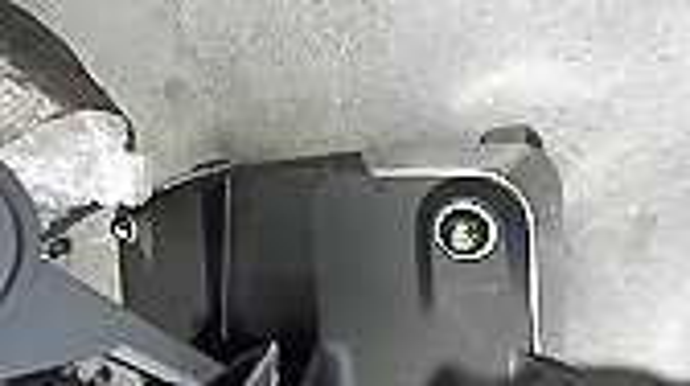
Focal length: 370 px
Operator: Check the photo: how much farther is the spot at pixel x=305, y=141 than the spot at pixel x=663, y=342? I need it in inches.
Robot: 9.0 in
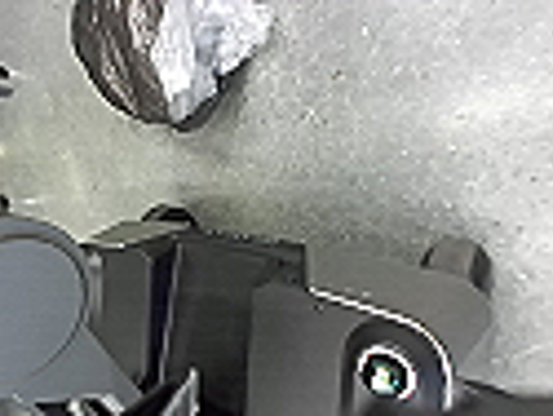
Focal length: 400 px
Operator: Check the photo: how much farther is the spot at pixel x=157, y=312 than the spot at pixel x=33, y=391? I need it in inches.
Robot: 12.8 in
